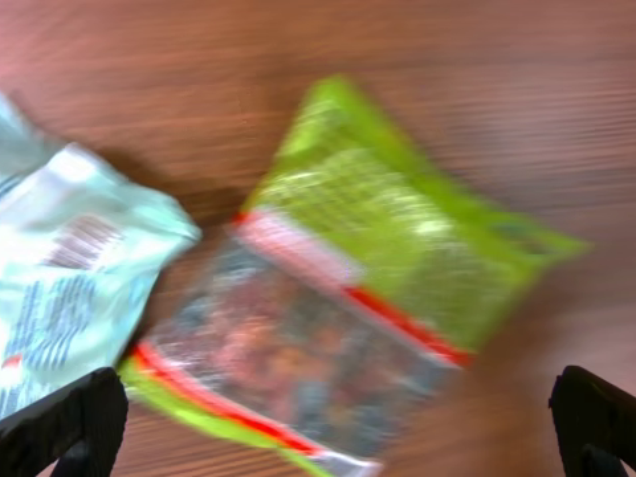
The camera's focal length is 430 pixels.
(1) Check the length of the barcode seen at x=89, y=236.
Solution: 2.2 cm
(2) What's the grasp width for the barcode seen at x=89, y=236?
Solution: 1.5 cm
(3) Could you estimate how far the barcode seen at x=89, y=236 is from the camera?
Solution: 14.5 cm
